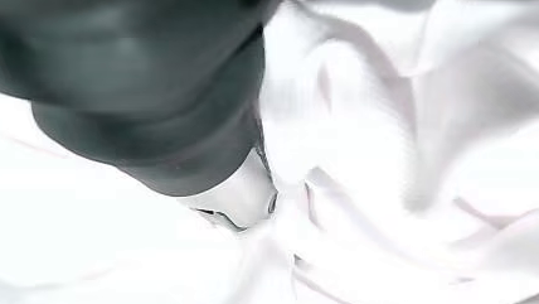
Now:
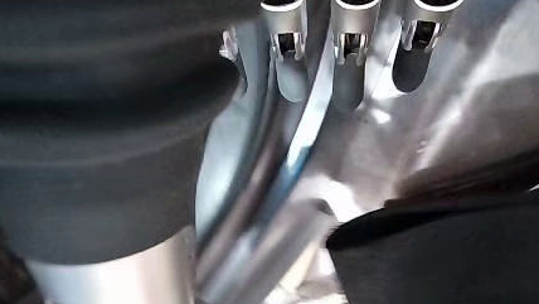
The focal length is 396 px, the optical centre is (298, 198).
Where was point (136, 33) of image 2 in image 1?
on the gripper
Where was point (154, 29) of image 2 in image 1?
on the gripper
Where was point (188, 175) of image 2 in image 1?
on the gripper
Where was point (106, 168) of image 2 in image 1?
on the gripper
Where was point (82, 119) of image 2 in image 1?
on the gripper
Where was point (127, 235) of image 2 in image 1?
on the gripper
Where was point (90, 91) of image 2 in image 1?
on the gripper
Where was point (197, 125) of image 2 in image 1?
on the gripper
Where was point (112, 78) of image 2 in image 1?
on the gripper
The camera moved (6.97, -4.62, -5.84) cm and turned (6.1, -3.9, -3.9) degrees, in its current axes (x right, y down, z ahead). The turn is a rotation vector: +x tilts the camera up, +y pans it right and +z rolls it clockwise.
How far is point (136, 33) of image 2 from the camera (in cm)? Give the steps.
Same point in image 1: it moves with the camera, so can't triangulate
Depth by eye ≈ 4.9 cm
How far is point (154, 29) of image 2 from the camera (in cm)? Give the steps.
Same point in image 1: it moves with the camera, so can't triangulate
Depth by eye ≈ 5.0 cm
